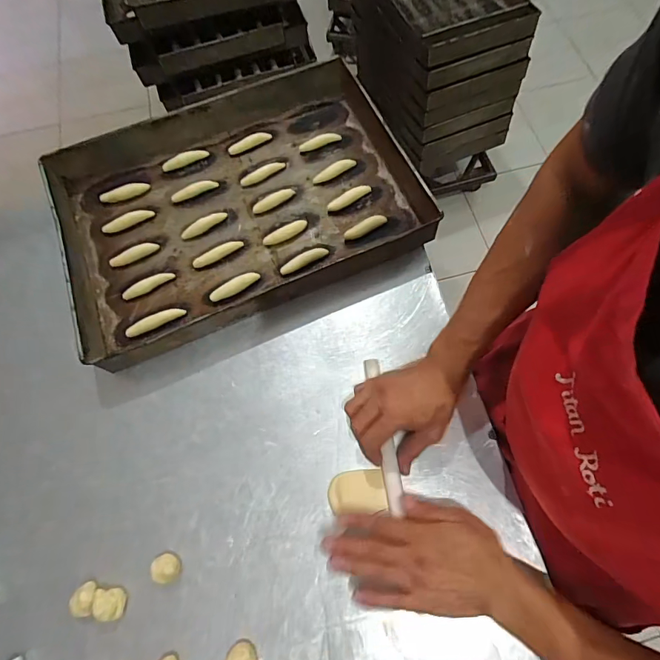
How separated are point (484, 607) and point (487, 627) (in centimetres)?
6.0

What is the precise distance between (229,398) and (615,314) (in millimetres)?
457

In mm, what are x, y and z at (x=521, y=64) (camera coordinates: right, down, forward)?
(595, -824, 1261)

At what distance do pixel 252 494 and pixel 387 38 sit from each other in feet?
4.444

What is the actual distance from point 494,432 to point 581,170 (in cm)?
31.5

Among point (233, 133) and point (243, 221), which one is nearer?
point (243, 221)

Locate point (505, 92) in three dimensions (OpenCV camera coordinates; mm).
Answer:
(578, -780, 1344)

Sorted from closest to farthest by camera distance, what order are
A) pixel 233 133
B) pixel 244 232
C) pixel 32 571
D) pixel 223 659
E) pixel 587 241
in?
pixel 587 241, pixel 223 659, pixel 32 571, pixel 244 232, pixel 233 133

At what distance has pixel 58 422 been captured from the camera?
0.566 metres

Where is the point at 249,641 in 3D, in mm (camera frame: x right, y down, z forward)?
(-87, 338, 466)

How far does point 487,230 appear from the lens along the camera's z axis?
158.0cm

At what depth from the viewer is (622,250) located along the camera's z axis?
23.4 centimetres

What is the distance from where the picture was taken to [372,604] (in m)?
0.439

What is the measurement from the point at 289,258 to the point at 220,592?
1.430 ft

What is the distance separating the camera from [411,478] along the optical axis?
51.4cm

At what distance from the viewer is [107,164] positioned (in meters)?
0.699

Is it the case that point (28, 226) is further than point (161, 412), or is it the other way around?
point (28, 226)

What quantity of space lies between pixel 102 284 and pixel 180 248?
12.1 cm

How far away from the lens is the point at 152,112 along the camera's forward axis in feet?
6.379

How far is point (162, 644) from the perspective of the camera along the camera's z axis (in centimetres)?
47.6

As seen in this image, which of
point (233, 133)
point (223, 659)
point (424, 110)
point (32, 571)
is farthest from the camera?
point (424, 110)

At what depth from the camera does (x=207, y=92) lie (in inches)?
49.30
